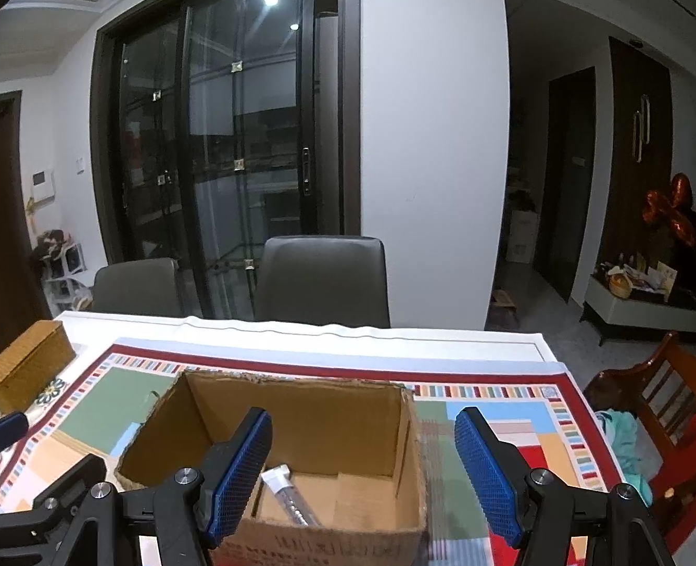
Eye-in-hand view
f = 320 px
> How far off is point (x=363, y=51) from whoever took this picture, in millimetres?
About 1029 mm
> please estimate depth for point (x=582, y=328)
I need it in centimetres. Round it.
About 190 cm
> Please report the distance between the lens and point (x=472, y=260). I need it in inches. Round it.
About 51 in
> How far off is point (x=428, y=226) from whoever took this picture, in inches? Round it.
About 50 in
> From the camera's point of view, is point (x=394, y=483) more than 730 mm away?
No
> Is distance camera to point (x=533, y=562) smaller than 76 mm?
Yes
